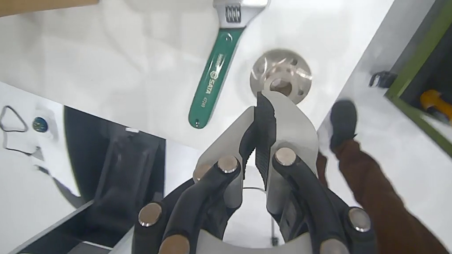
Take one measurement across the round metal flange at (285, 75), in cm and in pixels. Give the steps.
Physical size ≈ 5.5 cm
Opposite edges: (252, 68), (311, 81)
Apparent size = √((311 - 252)² + (81 - 68)²) = 60 px
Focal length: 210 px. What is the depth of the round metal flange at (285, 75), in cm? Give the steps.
Distance = focal length · physical size / apparent size = 210 · 5.5 / 60 = 19.2 cm
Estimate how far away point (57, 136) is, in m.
0.62
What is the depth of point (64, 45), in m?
0.20
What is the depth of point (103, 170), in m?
0.71
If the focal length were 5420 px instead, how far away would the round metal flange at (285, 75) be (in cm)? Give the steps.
Distance = focal length · physical size / apparent size = 5420 · 5.5 / 60 = 496.8 cm
